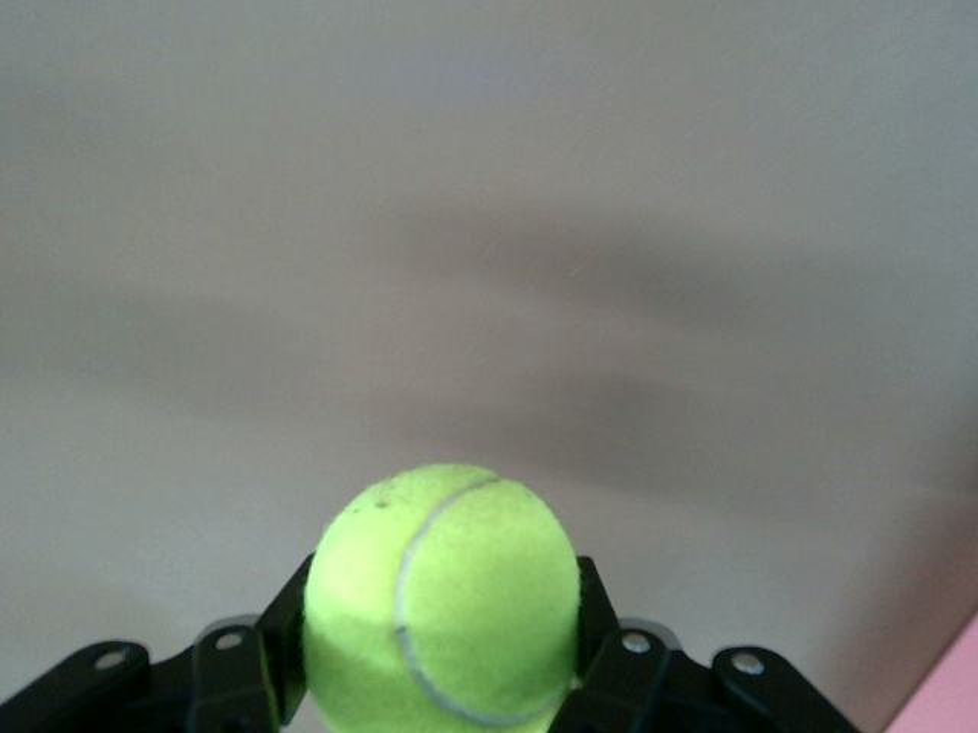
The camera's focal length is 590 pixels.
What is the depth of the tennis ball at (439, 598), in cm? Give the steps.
Actual size ≈ 5.7 cm
Endpoints: (304, 598), (578, 598)
Size in pixels = 578 − 304 = 274 px
Depth = focal length × actual size / size in pixels = 590 × 5.7 / 274 = 12.3 cm
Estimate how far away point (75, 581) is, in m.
0.350
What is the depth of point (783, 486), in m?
0.326
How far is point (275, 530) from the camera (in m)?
0.335
